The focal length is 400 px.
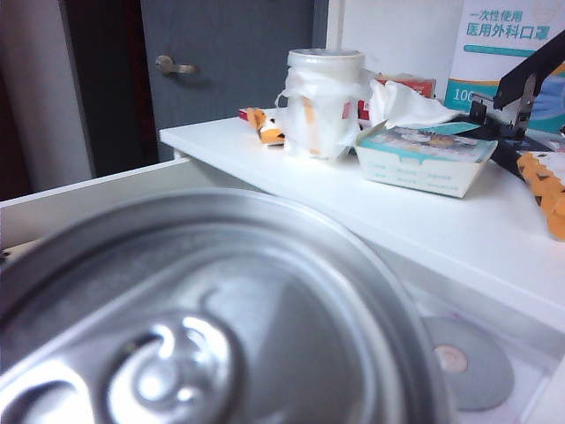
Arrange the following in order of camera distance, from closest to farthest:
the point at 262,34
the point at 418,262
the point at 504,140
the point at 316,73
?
the point at 418,262, the point at 316,73, the point at 504,140, the point at 262,34

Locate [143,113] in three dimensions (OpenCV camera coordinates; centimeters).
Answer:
(-66.5, -44.9, 186.0)

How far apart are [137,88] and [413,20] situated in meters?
1.30

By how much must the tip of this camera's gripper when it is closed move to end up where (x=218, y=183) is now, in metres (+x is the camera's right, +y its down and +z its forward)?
(-0.106, -0.083, 0.570)

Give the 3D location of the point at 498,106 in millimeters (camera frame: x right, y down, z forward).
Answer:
(304, -150, 581)

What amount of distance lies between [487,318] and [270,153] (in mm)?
323

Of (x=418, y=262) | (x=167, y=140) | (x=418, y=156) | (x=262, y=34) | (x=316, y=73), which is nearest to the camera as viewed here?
(x=418, y=262)

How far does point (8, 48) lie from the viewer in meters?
1.74

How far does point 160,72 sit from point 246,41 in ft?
0.94

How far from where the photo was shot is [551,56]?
1.546 ft

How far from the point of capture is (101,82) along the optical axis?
1.67 metres

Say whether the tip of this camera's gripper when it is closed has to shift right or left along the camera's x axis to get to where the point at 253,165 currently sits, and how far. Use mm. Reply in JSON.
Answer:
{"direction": "left", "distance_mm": 34}

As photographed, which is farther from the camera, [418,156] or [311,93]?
[311,93]

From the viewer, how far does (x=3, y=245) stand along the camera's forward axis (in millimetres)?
487

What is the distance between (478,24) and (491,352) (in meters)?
0.58

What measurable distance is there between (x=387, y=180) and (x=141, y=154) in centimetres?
169.1

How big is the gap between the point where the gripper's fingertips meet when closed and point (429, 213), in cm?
32.9

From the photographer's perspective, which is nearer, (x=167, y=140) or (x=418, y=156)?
(x=418, y=156)

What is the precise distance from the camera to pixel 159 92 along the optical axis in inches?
51.16

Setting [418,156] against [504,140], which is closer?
[418,156]

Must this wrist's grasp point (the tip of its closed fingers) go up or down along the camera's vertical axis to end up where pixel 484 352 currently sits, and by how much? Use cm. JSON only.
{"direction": "down", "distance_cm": 10.0}

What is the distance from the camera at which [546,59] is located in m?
0.48

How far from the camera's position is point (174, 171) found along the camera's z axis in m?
0.61

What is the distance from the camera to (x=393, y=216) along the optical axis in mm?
382

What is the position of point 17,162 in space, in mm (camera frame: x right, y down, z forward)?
(-1256, -226, 1872)

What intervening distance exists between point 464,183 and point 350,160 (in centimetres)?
15.7

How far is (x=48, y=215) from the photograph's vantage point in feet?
1.69
